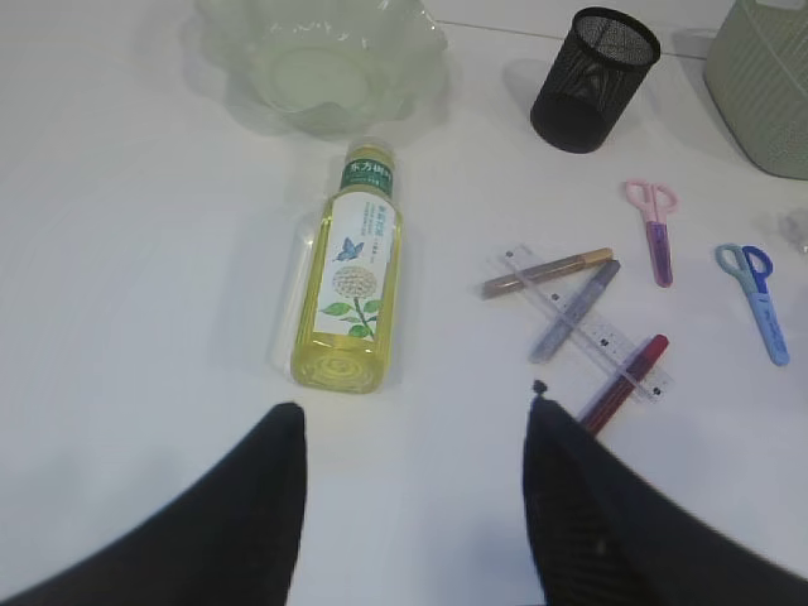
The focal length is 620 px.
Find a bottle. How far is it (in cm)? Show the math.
Position in the image: (344, 344)
Opposite edges: (313, 256), (396, 274)
Size in pixels = sqrt((396 - 313)^2 + (274 - 256)^2) = 85 px
Physical size ≈ 5.5 cm
Depth = focal length * physical size / size in pixels = 620 * 5.5 / 85 = 40.1 cm
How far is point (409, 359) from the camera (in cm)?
43.9
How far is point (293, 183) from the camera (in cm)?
50.7
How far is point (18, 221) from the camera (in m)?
0.434
